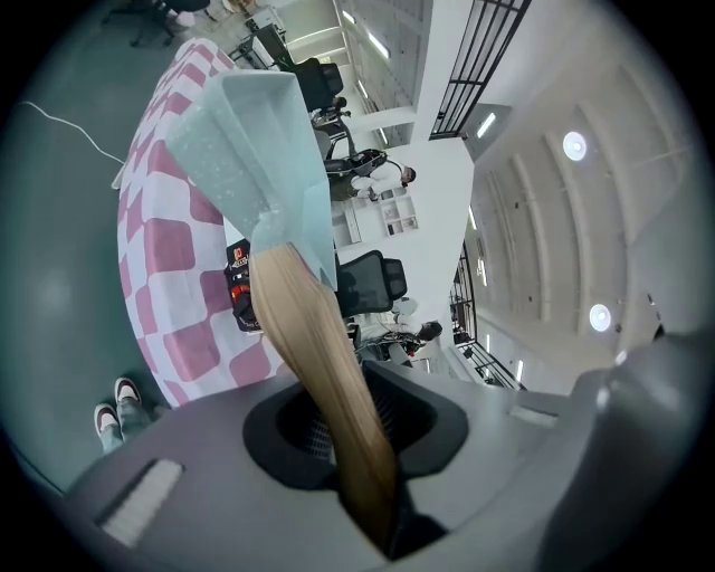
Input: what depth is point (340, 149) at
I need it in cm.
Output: 215.9 centimetres, roughly.
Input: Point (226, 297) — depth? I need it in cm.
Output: Point (226, 297) sits about 22.3 centimetres away.
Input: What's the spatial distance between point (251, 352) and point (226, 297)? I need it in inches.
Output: My estimate is 3.9 inches.
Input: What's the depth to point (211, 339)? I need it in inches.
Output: It's 7.2 inches away.
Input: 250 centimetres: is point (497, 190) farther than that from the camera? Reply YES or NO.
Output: YES
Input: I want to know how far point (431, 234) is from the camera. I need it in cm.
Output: 326.4 centimetres or so.
